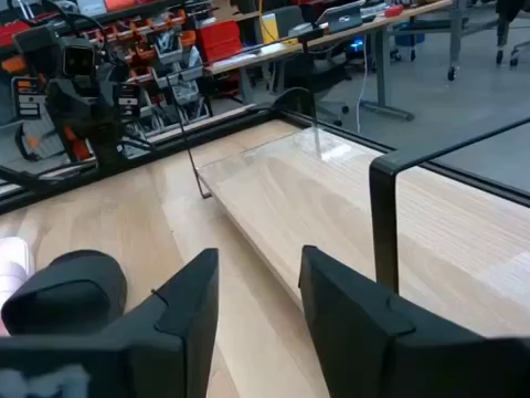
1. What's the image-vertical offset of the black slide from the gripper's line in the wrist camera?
down 13.7 centimetres
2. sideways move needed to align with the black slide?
left 15.6 centimetres
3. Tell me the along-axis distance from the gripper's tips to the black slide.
18.4 centimetres
